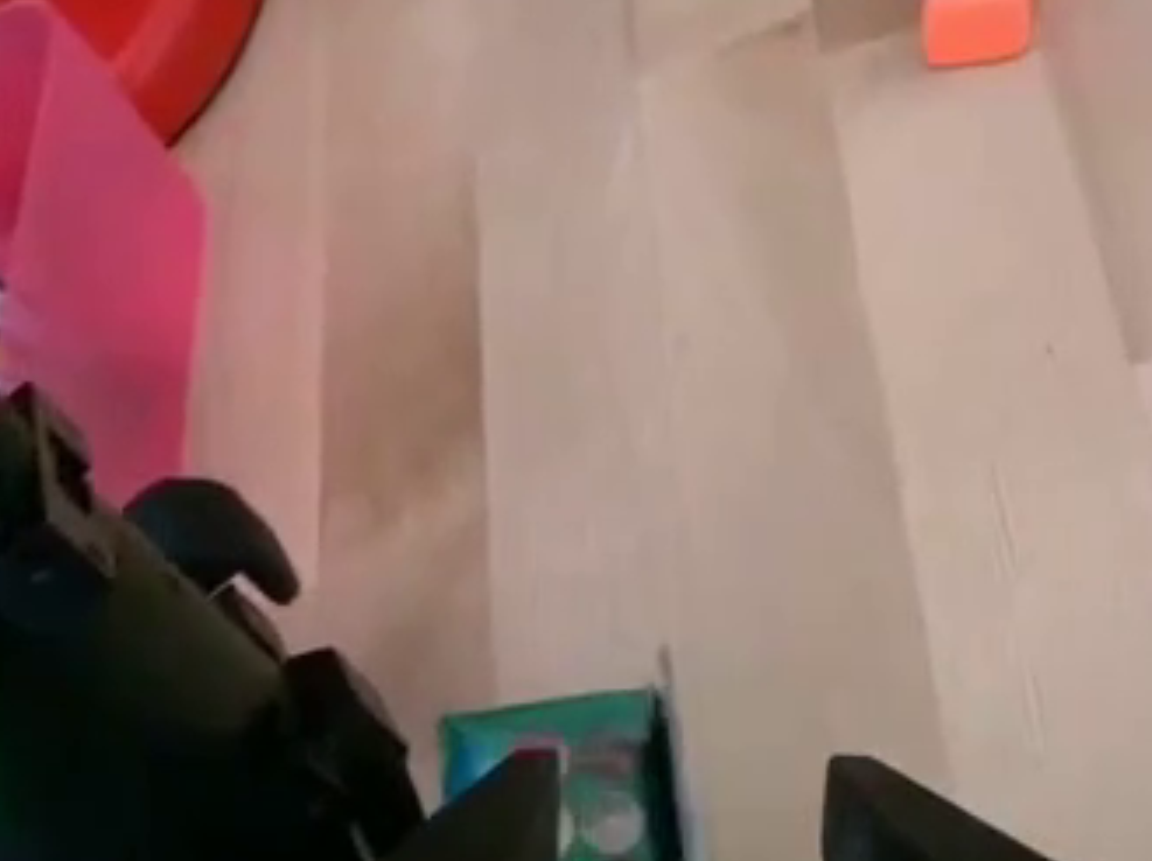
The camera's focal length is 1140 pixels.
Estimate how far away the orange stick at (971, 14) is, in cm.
23.9
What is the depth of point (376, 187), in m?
0.317
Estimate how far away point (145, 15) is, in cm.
34.1
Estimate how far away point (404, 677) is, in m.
0.263
